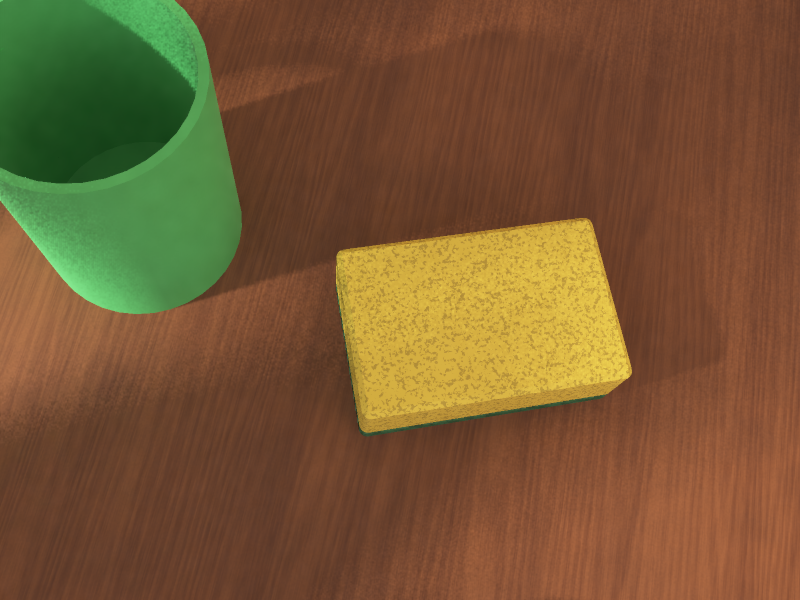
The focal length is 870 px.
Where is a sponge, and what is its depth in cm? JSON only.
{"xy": [478, 325], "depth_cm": 29.0}
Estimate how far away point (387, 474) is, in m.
0.304
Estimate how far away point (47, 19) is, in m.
0.260
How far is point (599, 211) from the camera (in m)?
0.345
